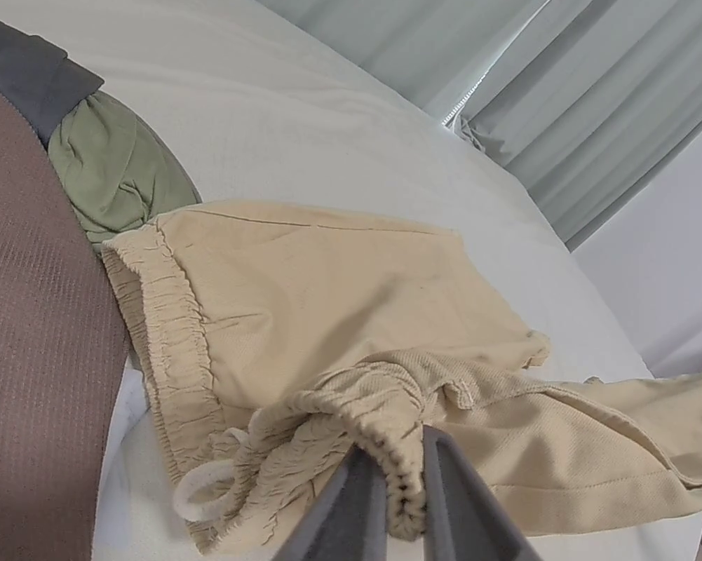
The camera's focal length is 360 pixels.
The range from the camera to the spot at pixel (659, 221) is 1653 mm.
From where the picture was taken, the spot at pixel (420, 209) is about 540 mm away.
The spot at pixel (321, 212) lies at roughly 338 mm from the camera.
The spot at pixel (651, 68) has a depth from the camera of 1118 mm.
